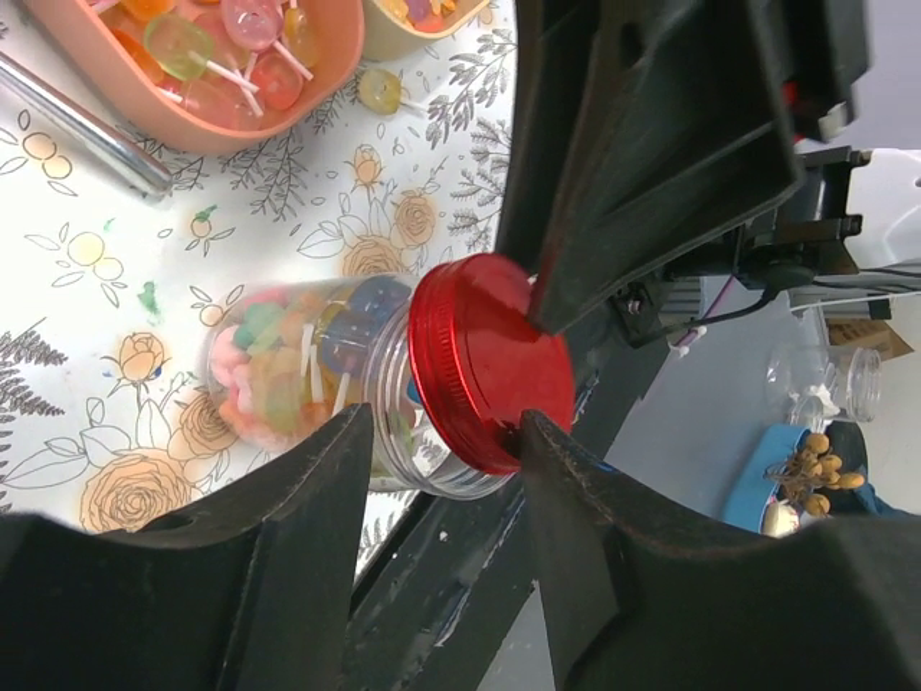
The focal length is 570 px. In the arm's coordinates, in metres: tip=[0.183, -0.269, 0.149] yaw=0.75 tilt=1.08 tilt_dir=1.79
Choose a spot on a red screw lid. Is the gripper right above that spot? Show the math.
Red screw lid: at (484, 367)
Going straight down, the gripper lands at: (444, 419)
Gap right in the picture ≈ 0.004 m
Gap up in the picture ≈ 0.014 m
Picture right, in the arm's axes = (cos(yaw), sin(yaw)) = (cos(0.75), sin(0.75)) = (0.732, 0.682)
Picture up, in the arm's axes = (-sin(yaw), cos(yaw)) = (-0.682, 0.732)
Move = gap right × picture right + gap up × picture up = 0.004 × (0.732, 0.682) + 0.014 × (-0.682, 0.732) = (-0.007, 0.013) m
Target = tip + move = (0.183, -0.269) + (-0.007, 0.013) = (0.176, -0.256) m
Length of the move = √((-0.007)² + 0.013²) = 0.015 m
Lined up (within 0.02 m)? 0.015 < 0.02, so yes
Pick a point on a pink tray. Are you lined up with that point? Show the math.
Pink tray: at (199, 137)
Going straight down, the gripper lands at: (444, 419)
Gap right in the picture ≈ -0.031 m
Gap up in the picture ≈ 0.093 m
Picture right, in the arm's axes = (cos(yaw), sin(yaw)) = (cos(0.75), sin(0.75)) = (0.732, 0.682)
Picture up, in the arm's axes = (-sin(yaw), cos(yaw)) = (-0.682, 0.732)
Move = gap right × picture right + gap up × picture up = -0.031 × (0.732, 0.682) + 0.093 × (-0.682, 0.732) = (-0.086, 0.047) m
Target = tip + move = (0.183, -0.269) + (-0.086, 0.047) = (0.097, -0.222) m
Length of the move = √((-0.086)² + 0.047²) = 0.098 m
Lined up (within 0.02 m)? 0.098 ≥ 0.02, so no
